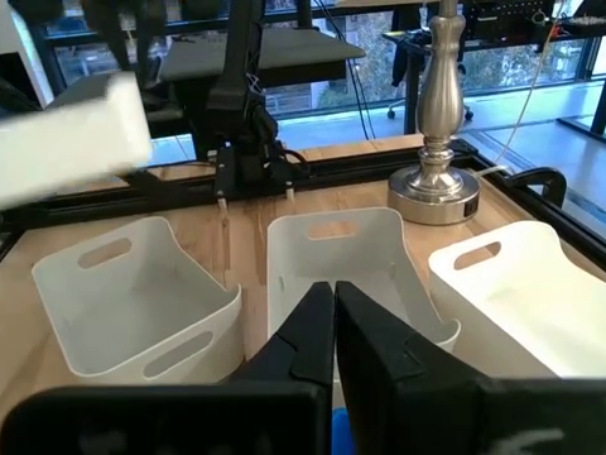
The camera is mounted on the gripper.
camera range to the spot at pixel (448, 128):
0.523 m.
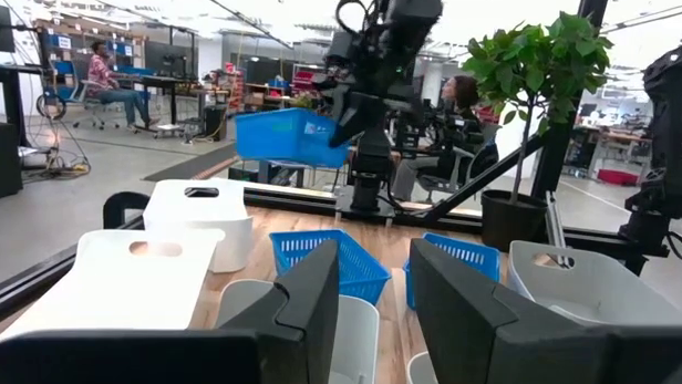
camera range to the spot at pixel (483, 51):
0.611 m.
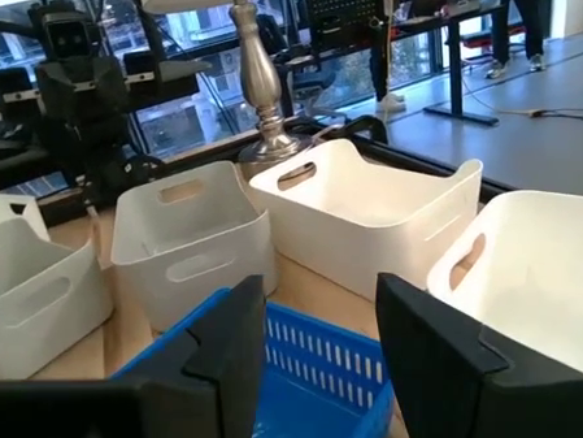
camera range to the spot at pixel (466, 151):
2.838 m.
